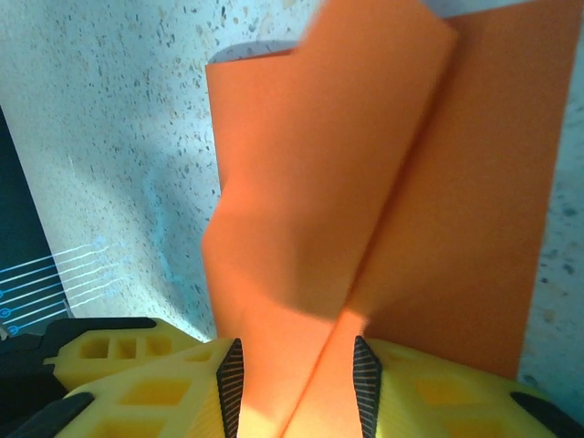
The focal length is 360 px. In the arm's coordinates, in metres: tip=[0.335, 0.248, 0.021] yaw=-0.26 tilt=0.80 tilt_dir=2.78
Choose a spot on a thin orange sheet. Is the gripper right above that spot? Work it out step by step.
Thin orange sheet: at (317, 125)
Spot straight below the gripper: (328, 334)
Error right in the picture: about -0.004 m
Error up in the picture: about 0.057 m
Picture right, in the arm's axes = (cos(yaw), sin(yaw)) = (cos(-0.26), sin(-0.26)) = (0.966, -0.257)
Picture up, in the arm's axes = (-sin(yaw), cos(yaw)) = (0.257, 0.966)
Move = error right * picture right + error up * picture up = -0.004 * (0.966, -0.257) + 0.057 * (0.257, 0.966) = (0.011, 0.056) m
New position = tip + move = (0.335, 0.248) + (0.011, 0.056) = (0.346, 0.304) m
Length of the move = sqrt(0.011^2 + 0.056^2) = 0.057 m
Lined up (within 0.02 m)? 0.057 >= 0.02, so no
